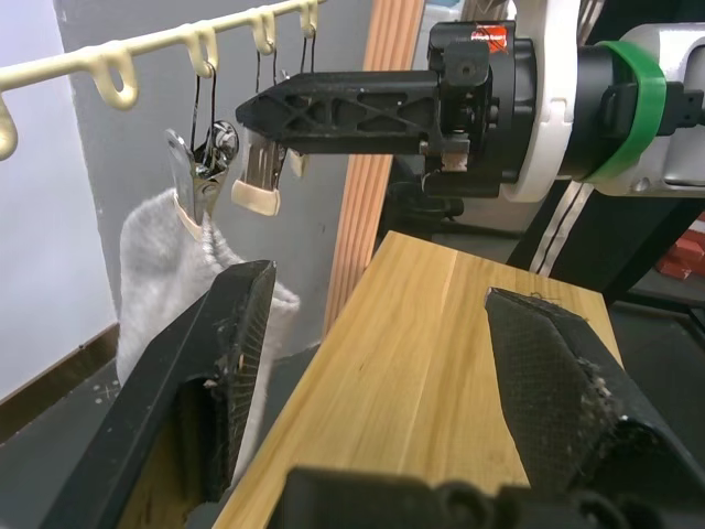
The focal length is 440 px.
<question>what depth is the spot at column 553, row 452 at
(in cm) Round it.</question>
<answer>7 centimetres</answer>
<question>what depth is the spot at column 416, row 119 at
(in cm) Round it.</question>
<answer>15 centimetres</answer>
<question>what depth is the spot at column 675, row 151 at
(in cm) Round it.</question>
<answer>15 centimetres</answer>
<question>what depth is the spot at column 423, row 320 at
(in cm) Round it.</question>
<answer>48 centimetres</answer>
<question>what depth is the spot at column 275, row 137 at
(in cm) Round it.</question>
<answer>16 centimetres</answer>
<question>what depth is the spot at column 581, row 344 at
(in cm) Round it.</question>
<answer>7 centimetres</answer>
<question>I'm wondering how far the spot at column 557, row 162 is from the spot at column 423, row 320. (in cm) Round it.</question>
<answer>35 centimetres</answer>
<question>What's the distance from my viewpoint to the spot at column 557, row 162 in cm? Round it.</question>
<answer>15 centimetres</answer>
